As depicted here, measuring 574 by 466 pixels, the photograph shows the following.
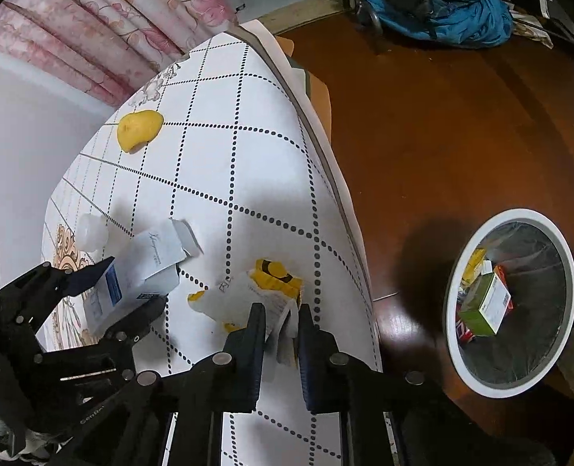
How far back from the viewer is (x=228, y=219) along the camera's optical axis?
0.509 ft

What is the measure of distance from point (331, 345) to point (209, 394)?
4.8 cm

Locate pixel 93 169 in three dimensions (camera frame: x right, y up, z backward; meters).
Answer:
(-0.270, 0.094, -0.261)

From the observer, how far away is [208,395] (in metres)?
0.057

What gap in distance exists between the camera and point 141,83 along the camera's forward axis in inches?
25.23

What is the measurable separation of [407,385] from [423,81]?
2.616ft

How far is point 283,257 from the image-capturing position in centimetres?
13.7

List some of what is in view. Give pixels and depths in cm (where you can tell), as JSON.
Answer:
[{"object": "white-rimmed waste bin", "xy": [510, 302]}, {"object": "crumpled white-and-yellow wrapper", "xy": [257, 292], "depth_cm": 13.0}]

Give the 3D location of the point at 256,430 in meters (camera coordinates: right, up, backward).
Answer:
(-0.018, -0.124, -0.118)

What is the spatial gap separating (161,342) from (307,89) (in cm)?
31.9

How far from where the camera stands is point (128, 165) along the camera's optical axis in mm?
219

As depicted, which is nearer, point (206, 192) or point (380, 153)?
point (206, 192)

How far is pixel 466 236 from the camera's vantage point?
17.89 inches

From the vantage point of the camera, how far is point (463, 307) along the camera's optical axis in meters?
0.333

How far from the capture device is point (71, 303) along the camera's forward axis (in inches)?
9.00

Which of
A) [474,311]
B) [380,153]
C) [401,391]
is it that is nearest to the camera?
[401,391]

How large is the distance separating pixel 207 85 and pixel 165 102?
60mm

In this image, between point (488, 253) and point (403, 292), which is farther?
point (403, 292)
